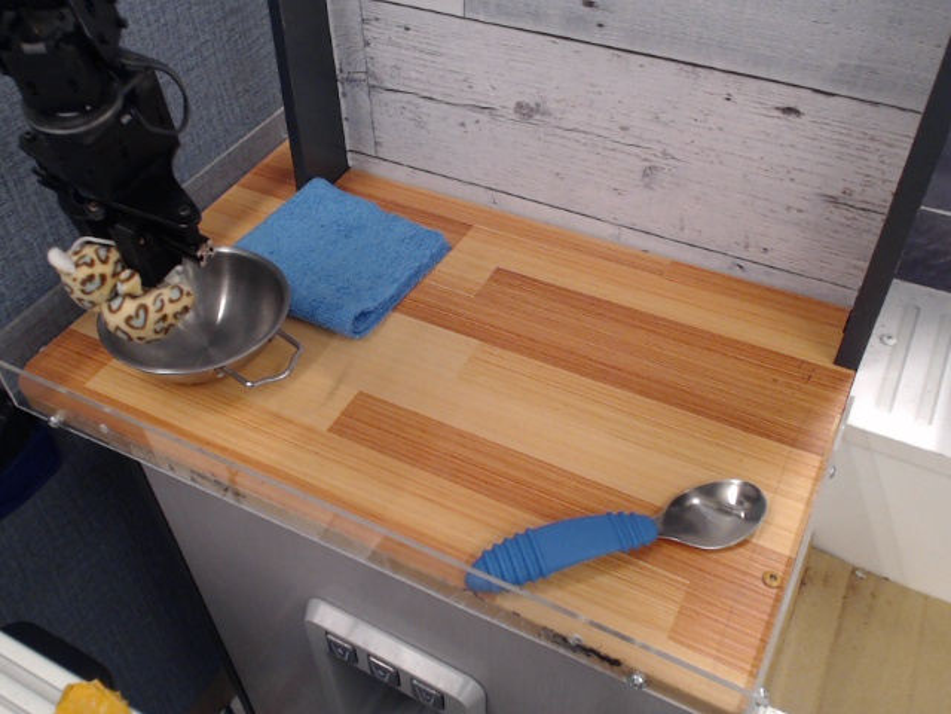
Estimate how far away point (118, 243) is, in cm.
45.5
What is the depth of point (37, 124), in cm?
36.3
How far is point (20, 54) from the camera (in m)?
0.341
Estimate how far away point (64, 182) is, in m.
0.431
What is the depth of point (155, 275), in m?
0.439
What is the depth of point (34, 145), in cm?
41.9
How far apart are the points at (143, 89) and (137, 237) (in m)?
0.065
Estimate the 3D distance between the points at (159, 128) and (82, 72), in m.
0.058
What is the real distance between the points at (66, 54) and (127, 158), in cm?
6.1
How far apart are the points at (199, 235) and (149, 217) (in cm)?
2.4
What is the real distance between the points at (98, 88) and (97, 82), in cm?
0.2
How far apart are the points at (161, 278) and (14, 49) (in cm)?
13.9
